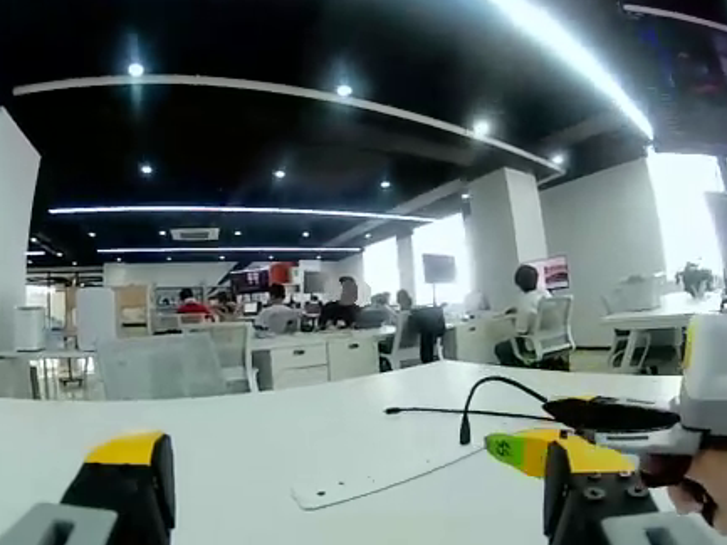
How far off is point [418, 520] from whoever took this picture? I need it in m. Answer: 0.293 m, roughly.
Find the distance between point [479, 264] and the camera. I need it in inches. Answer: About 187.0 in.
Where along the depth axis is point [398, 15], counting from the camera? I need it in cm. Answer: Approximately 202.5 cm.
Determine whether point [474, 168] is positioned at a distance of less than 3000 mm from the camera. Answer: nope
